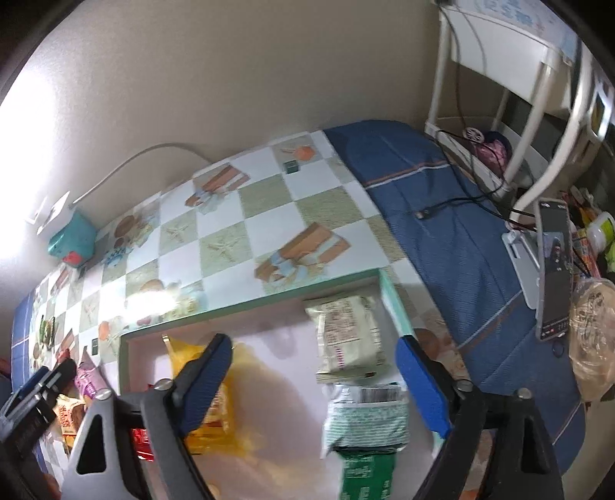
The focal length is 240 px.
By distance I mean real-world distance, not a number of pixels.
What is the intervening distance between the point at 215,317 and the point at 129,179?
12.04 inches

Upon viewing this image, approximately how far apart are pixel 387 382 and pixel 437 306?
9.1 cm

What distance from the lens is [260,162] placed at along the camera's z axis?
32.2cm

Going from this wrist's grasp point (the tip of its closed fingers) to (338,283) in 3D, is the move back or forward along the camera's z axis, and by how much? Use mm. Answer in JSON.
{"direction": "forward", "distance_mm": 81}

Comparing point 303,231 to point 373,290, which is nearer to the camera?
point 373,290

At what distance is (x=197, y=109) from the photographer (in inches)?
10.27

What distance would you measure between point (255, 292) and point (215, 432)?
0.14m

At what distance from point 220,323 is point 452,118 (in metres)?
0.59

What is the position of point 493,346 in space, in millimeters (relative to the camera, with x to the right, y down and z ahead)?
(191, 79, 184)

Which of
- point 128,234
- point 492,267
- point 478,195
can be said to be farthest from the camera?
point 128,234

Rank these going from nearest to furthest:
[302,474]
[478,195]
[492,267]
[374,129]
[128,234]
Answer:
[302,474] → [492,267] → [478,195] → [128,234] → [374,129]

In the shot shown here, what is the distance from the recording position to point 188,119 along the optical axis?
0.873 feet

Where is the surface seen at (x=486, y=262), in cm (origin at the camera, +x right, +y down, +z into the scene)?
(21.0, -1.1, 22.8)

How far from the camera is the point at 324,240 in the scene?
0.840ft

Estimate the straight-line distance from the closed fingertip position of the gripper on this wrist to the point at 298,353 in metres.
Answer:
0.09

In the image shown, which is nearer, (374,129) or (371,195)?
(371,195)

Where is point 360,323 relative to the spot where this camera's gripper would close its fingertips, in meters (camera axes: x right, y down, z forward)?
(0.040, 0.008, 0.064)

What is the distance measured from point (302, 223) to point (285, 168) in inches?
4.19

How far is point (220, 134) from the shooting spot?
1.022ft

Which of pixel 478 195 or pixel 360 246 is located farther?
pixel 478 195

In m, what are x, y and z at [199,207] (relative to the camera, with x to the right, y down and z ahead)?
(-0.160, -0.090, 0.303)

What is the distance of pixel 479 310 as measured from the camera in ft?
0.67

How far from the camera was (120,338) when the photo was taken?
0.622 ft

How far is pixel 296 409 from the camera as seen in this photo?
180 millimetres

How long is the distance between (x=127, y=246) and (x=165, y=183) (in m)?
0.13

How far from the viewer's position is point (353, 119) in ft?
1.21

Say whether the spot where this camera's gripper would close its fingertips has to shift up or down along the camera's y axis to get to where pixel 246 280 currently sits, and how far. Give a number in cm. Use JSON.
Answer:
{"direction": "up", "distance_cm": 2.7}
